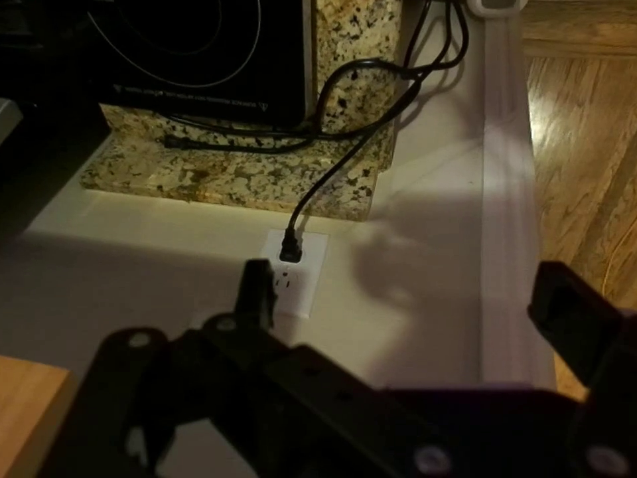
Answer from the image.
I need to know if point (272, 427) is closer than 40 mm to the camera. Write 1 for yes and 0 for no.

0

Point (556, 190) is how far from the camera, in mm? Roughly is fine.

1808 mm

Of point (185, 365) and point (296, 135), which lies nearer to the camera?

point (185, 365)

Is point (123, 356) nearer the camera than point (614, 80) is? Write 1 for yes and 0 for no.

1

Looking at this photo, what's the depth of point (428, 166), in mm? Roughly is fine.

694 mm

Determine the distance from point (296, 135) to point (123, 356). In mm, please. Roughly is fine.

594 mm

